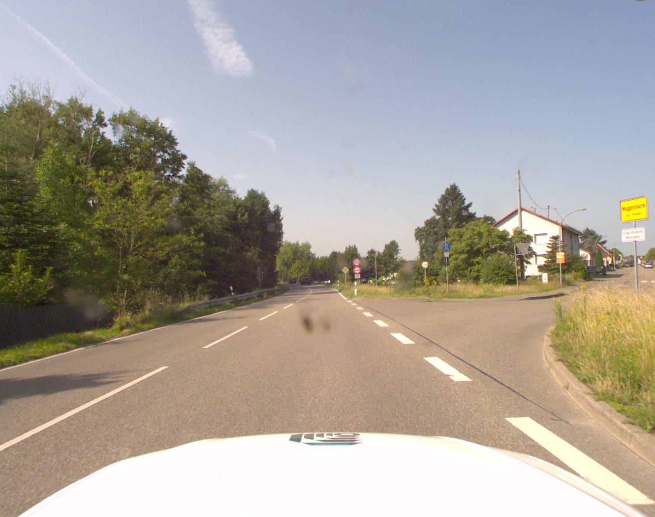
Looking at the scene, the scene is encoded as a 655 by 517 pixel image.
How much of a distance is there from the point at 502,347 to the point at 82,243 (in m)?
19.1

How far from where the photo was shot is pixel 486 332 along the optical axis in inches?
374

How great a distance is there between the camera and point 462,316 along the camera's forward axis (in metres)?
13.2

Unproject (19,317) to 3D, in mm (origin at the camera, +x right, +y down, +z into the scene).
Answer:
(-9657, 1849, 13252)

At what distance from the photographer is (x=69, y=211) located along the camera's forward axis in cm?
2085

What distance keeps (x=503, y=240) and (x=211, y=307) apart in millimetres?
22456

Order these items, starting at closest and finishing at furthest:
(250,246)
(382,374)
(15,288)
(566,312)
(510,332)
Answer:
(382,374), (566,312), (510,332), (15,288), (250,246)

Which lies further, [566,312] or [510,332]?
[510,332]

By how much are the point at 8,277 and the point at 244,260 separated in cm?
3966

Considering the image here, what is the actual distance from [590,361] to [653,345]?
0.69 metres

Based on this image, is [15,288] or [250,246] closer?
[15,288]

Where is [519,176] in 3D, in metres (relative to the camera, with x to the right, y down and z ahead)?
(16.64, -7.00, 37.90)

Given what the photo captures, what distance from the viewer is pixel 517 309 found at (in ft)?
49.9

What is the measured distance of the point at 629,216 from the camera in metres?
12.5

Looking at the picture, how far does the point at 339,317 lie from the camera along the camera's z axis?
14.8 m

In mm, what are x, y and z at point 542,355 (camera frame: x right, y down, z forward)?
(3297, 1476, 6641)

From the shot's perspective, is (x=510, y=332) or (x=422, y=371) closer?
(x=422, y=371)

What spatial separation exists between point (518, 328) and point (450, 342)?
7.97 feet

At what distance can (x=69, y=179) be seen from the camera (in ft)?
69.7

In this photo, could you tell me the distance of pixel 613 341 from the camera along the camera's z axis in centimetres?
467

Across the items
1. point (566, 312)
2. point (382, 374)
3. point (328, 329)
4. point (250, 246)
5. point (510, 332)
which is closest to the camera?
point (382, 374)

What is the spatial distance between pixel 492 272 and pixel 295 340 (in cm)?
2544

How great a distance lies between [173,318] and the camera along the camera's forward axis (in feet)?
54.7
